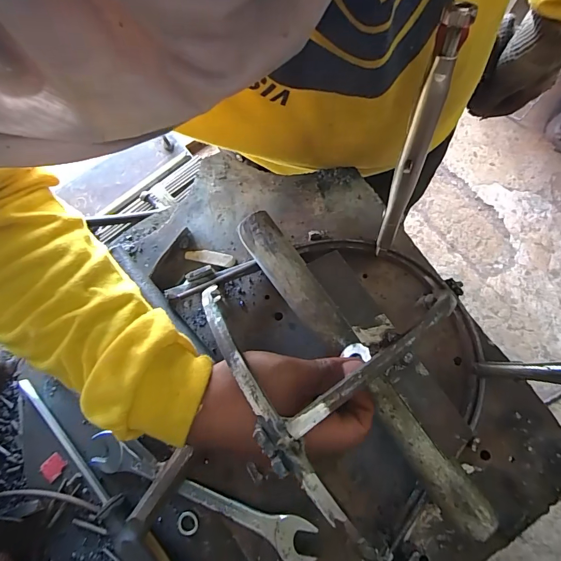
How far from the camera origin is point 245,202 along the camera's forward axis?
14.21 inches

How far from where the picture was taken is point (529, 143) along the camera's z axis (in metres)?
1.286

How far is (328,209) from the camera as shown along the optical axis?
0.356 meters

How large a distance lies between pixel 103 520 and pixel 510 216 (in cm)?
136.2

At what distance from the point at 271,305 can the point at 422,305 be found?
0.443ft

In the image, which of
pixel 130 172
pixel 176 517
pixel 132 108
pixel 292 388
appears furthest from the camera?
pixel 130 172

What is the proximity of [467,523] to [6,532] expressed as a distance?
1.250 feet

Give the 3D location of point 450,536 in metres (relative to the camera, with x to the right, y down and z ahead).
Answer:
(0.138, 0.209, 0.303)

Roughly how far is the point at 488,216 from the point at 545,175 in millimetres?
256

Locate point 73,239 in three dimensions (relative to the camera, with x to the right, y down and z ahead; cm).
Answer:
(-13.9, -2.7, 24.9)

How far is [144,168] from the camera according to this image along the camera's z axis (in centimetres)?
72.1

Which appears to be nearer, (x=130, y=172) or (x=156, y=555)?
(x=156, y=555)

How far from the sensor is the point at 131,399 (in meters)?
0.215

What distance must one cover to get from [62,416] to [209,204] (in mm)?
243

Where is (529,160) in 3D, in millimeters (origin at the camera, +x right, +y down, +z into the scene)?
(851, -412, 1274)

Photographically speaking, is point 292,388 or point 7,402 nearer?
point 292,388

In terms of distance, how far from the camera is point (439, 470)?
10.51 inches

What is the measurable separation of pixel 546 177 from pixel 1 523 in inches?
62.50

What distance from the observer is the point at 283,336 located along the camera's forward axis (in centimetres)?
33.8

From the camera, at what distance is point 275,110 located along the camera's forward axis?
26.1 cm

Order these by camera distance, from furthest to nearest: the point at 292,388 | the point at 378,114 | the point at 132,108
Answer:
the point at 378,114, the point at 292,388, the point at 132,108

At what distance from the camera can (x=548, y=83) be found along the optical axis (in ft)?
1.451

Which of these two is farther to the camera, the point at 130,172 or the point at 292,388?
the point at 130,172
